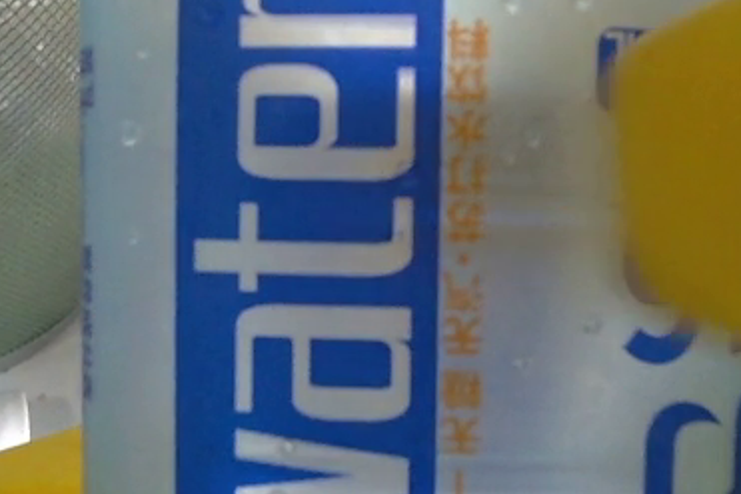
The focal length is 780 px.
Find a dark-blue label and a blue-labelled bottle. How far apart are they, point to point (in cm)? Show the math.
Dark-blue label: at (310, 51), depth ≈ 5.1 cm
Blue-labelled bottle: at (408, 447), depth ≈ 5.1 cm
Gap across the image ≈ 2.7 cm
Depth gap = 5.1 − 5.1 = 0.0 cm
Straight-line distance = √(gap across the image² + depth gap²) = √(2.7² + 0.0²) = 2.7 cm
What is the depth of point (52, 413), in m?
0.371
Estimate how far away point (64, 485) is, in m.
0.072
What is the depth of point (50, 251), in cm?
34.7
